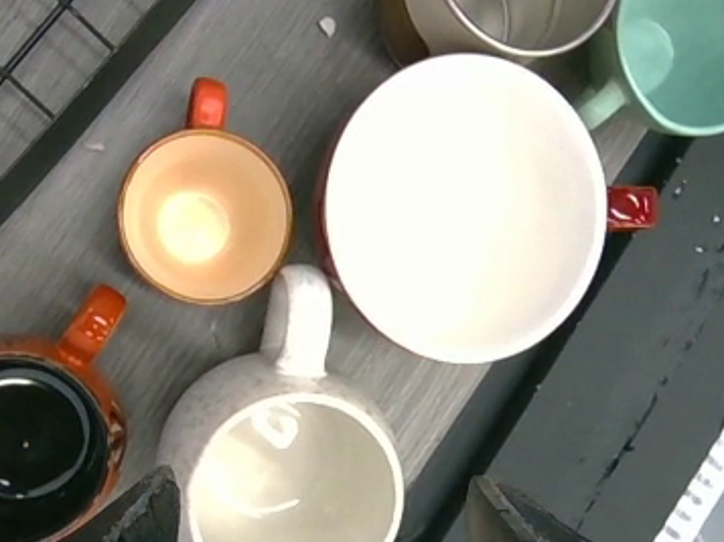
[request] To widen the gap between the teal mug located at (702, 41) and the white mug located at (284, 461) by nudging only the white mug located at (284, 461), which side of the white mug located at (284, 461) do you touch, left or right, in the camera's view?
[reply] right
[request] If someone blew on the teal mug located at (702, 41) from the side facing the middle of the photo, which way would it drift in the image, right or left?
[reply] right
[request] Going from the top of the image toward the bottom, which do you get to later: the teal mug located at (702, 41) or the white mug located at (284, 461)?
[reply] the white mug
